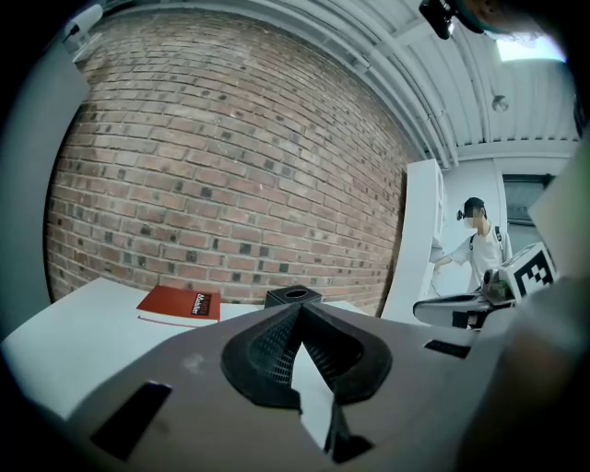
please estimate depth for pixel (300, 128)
~21.8 inches
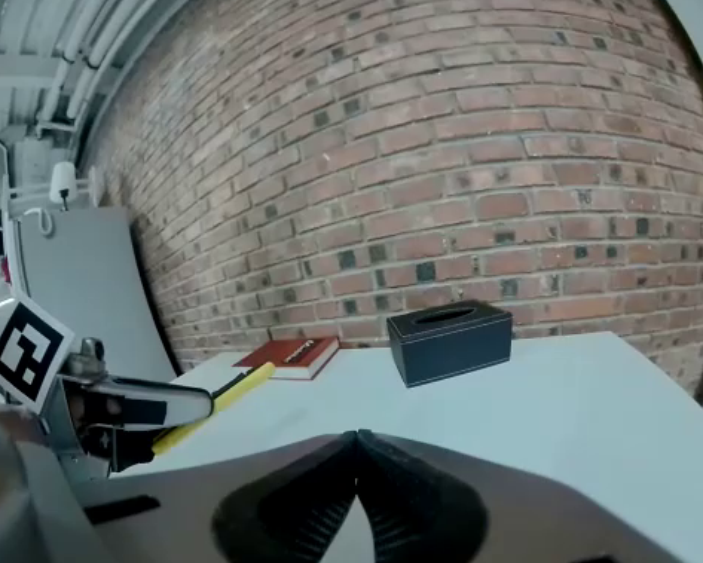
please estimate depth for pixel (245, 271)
~25.3 inches
